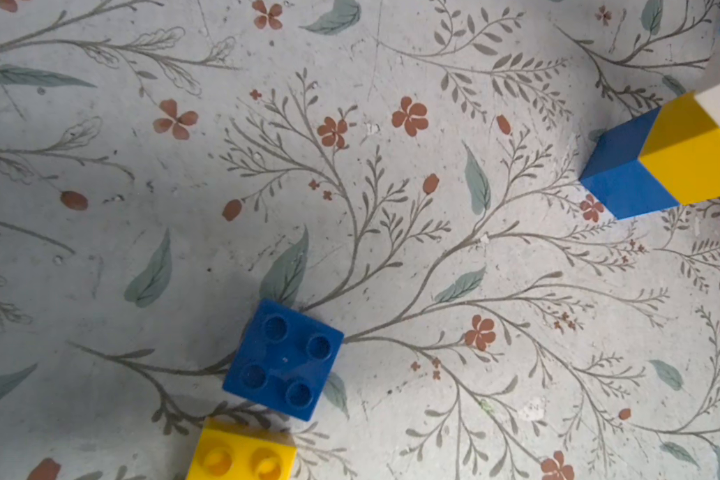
I'm curious how wide the dark blue square brick at (290, 347) is.
A: 5 cm B: 1 cm C: 2 cm D: 3 cm
D

How far back from the lens is the yellow block at (695, 161)?
A: 41 cm B: 19 cm C: 4 cm D: 9 cm
B

What's the distance from my viewpoint to the dark blue square brick at (290, 347)?
A: 16 cm B: 32 cm
A

